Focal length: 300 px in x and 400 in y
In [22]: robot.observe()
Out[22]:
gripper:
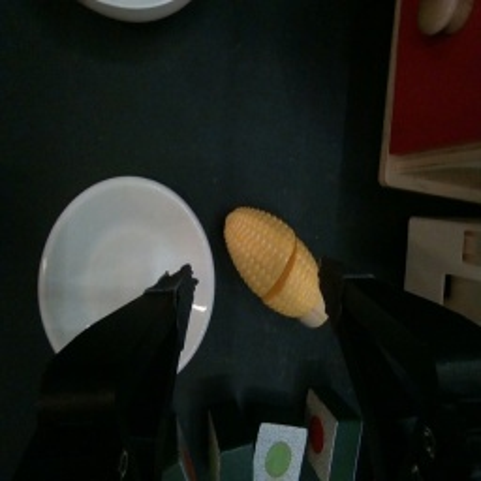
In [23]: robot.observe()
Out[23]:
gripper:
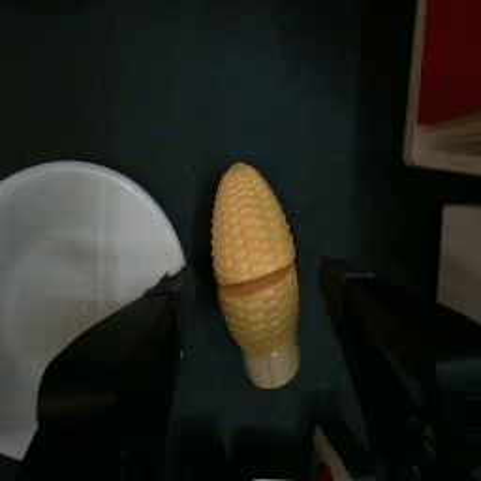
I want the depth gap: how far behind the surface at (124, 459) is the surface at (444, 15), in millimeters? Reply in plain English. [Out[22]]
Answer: The additional distance from the camera to the surface at (444, 15), beyond the surface at (124, 459), is 89 millimetres.
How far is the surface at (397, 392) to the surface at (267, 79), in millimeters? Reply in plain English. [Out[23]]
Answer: The straight-line distance between the surface at (397, 392) and the surface at (267, 79) is 125 millimetres.
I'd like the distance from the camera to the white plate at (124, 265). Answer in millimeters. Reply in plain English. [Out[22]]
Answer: Relative to the camera, the white plate at (124, 265) sits at a depth of 178 millimetres.
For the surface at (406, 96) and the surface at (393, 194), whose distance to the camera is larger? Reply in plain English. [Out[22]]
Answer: Between the surface at (406, 96) and the surface at (393, 194), the object deeper in the scene is the surface at (393, 194).
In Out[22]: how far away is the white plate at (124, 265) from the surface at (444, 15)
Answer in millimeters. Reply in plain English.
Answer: The real-world distance between the surface at (444, 15) and the white plate at (124, 265) is approximately 213 millimetres.
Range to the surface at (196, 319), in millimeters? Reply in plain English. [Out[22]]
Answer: The range from the camera to the surface at (196, 319) is 189 millimetres.
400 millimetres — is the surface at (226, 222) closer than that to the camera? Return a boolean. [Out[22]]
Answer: True
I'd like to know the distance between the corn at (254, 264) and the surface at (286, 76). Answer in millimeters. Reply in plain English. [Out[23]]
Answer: From the corn at (254, 264) to the surface at (286, 76) it is 85 millimetres.
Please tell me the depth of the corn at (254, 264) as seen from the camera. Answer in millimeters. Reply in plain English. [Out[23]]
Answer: The distance between the camera and the corn at (254, 264) comes out to 125 millimetres.
